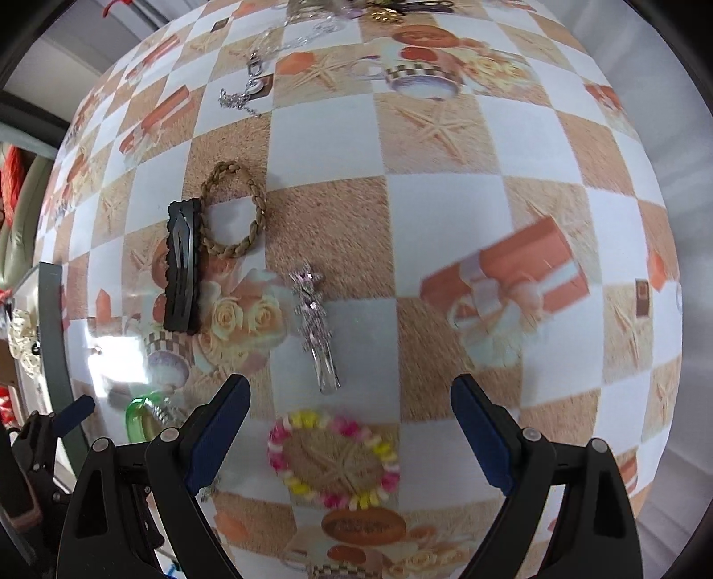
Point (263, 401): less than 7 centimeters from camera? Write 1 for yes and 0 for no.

0

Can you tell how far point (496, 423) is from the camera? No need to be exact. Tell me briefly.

Maybe 7 centimeters.

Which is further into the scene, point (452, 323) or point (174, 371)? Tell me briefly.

That would be point (174, 371).

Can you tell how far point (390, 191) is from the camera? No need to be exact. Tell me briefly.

Looks like 13 centimeters.

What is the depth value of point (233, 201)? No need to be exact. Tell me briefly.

Looks like 14 centimeters.

